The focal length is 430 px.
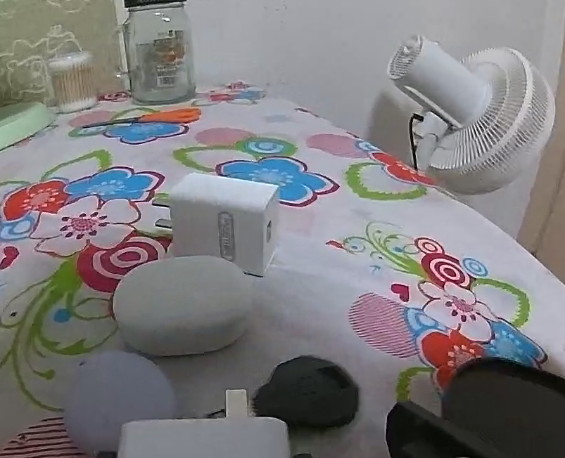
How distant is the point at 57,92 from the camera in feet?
1.621

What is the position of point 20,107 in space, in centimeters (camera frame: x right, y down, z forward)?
(-31.7, -17.9, 47.2)

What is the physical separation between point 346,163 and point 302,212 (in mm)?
99

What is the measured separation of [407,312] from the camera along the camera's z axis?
185mm

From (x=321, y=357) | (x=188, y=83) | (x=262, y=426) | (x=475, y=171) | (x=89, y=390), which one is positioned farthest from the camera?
(x=475, y=171)

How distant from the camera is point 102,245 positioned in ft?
0.725

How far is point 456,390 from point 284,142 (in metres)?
0.282

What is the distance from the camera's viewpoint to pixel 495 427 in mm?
115

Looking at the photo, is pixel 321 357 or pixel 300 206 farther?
pixel 300 206

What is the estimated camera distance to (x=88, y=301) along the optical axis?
0.586ft

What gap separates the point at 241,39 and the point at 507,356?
2.013 ft

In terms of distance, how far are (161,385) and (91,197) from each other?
18.0 centimetres

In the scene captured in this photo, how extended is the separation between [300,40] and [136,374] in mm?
674

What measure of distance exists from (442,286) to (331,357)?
0.081 metres

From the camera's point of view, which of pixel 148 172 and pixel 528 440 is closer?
pixel 528 440

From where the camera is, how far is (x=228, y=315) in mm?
155

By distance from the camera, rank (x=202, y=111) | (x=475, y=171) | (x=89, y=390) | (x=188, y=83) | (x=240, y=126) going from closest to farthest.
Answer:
1. (x=89, y=390)
2. (x=240, y=126)
3. (x=202, y=111)
4. (x=188, y=83)
5. (x=475, y=171)

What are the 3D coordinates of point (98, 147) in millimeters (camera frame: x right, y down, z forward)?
(-160, -81, 364)

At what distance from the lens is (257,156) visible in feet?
1.109

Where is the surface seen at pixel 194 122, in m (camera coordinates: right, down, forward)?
(-0.082, -0.109, 0.420)

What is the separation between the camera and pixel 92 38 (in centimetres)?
54.2

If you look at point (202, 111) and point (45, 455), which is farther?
point (202, 111)

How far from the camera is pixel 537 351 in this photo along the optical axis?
172mm
